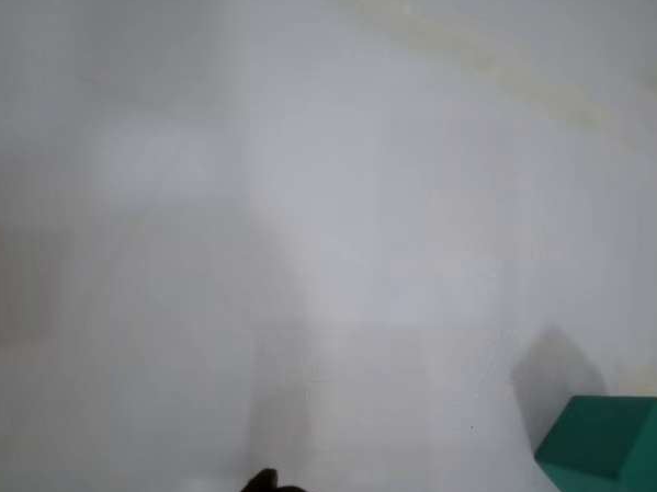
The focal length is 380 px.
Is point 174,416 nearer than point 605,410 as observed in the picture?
Yes

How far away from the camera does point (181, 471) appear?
0.15m

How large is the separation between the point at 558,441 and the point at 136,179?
0.837 ft

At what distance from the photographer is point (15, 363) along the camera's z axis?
135mm

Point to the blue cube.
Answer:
(611, 444)

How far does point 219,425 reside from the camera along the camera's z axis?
0.16 meters

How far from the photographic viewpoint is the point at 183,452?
0.496 ft

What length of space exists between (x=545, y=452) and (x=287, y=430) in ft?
0.48

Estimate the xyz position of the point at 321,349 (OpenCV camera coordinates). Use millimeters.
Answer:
(-3, 50, 181)

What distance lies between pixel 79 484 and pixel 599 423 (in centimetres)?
24.8

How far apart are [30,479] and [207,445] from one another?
0.220ft

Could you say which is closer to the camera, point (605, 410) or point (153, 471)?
point (153, 471)

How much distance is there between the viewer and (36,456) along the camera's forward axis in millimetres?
132

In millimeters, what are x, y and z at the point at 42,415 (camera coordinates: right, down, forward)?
(-111, 66, 135)

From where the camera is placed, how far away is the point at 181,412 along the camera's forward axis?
15.3 centimetres

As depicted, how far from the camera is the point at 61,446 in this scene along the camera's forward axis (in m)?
0.14

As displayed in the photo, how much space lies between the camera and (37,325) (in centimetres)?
13.9
